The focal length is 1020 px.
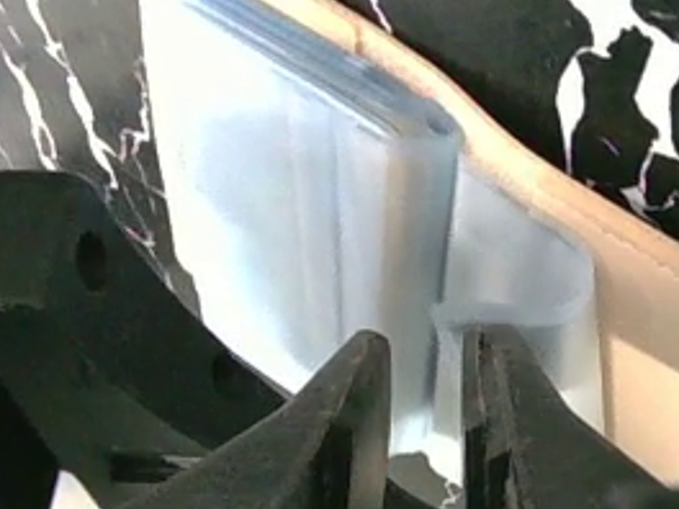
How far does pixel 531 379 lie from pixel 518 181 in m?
0.05

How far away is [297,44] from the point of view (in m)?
0.17

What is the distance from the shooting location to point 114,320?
0.14 m

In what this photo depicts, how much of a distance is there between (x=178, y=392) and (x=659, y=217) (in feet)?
0.24

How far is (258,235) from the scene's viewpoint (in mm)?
206

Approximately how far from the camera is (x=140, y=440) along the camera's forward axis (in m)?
0.14

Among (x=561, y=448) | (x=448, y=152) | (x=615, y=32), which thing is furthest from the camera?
(x=448, y=152)

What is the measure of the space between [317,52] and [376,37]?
1.1cm

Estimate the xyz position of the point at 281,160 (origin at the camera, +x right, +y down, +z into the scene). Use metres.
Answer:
(-0.010, -0.017, 0.184)

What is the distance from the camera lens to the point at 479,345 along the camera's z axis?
0.13m

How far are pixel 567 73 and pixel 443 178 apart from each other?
0.098 ft

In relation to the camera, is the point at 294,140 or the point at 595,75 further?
the point at 294,140

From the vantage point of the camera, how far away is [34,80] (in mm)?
294

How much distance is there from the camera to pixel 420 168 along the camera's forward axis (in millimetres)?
160

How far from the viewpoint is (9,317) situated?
12.5cm

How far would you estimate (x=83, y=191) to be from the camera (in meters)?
0.13

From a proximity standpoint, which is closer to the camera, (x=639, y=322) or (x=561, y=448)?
(x=561, y=448)

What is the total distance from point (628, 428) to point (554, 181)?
46 mm

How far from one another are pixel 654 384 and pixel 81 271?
8.6cm

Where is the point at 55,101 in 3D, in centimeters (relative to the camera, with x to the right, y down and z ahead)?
(-7.7, -4.3, 29.1)

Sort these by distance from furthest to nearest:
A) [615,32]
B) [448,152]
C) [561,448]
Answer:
[448,152], [615,32], [561,448]

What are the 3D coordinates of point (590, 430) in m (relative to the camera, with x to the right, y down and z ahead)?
(0.025, 0.017, 0.097)
